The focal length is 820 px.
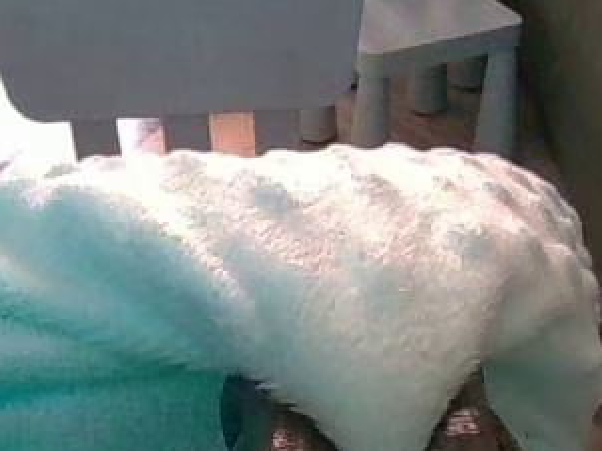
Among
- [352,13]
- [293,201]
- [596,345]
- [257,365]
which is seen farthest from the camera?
[352,13]

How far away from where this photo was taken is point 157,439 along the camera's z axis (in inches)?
3.82

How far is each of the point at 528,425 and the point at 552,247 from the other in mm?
26

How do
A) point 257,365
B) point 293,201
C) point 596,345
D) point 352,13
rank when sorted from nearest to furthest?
point 257,365 → point 293,201 → point 596,345 → point 352,13

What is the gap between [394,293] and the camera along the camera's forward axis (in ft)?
0.27

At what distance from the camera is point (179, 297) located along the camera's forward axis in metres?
0.09

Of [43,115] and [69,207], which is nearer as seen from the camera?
[69,207]

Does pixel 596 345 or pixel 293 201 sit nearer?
pixel 293 201

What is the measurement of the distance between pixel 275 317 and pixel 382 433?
0.058 ft

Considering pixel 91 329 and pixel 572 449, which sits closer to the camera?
pixel 91 329

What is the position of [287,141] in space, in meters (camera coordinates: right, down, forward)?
(-0.012, -0.076, 0.771)

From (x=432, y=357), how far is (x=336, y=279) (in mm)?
14

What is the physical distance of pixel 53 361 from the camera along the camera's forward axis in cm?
9.9

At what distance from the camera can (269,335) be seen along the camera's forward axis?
3.16 inches

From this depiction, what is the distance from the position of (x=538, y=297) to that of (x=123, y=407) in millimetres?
53

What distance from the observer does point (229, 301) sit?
0.282ft

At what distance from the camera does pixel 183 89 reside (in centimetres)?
74.3

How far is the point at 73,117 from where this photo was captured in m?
0.75

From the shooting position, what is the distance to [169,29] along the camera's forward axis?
71.9 centimetres

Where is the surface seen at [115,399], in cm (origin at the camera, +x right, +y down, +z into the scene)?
(-2.3, 2.2, 9.9)

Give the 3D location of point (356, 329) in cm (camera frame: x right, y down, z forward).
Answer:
(0.5, 1.0, 7.6)
